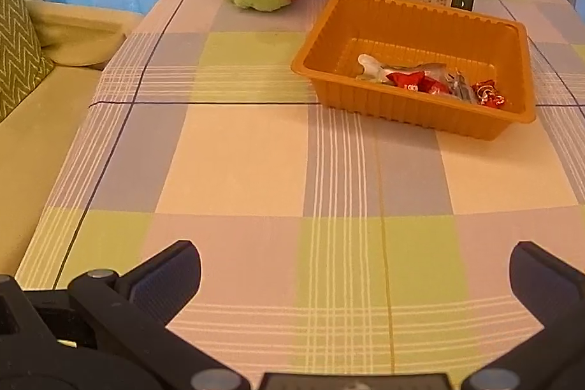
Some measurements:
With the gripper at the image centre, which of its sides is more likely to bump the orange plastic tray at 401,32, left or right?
right

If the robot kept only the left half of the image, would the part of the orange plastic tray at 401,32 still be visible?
no

